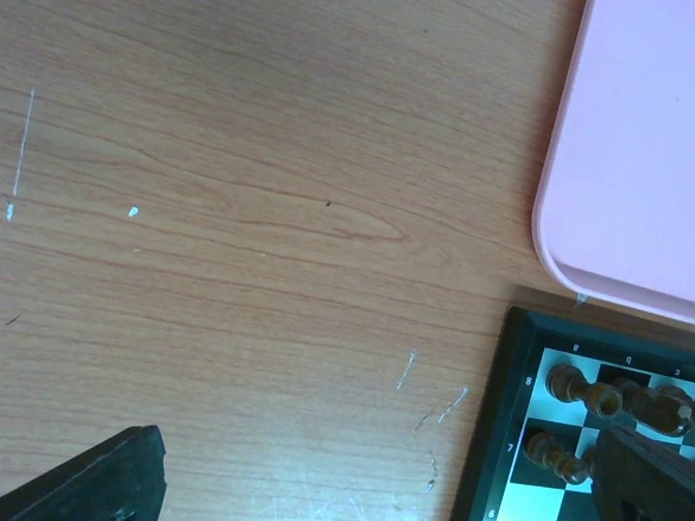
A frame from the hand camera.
Prompt: left or right of the gripper, the pink tray seen at (648, 208)?
(a) left
(b) right
Response: (b) right

Prompt: What forward advance puts the fingertips level with the pink tray seen at (648, 208)?
(a) 3.2 inches
(b) 6.2 inches
Response: (b) 6.2 inches

Prompt: How far do you have to raise or lower the gripper, in its own frame, to point straight at the pink tray seen at (648, 208)?
Response: 0.4 inches up

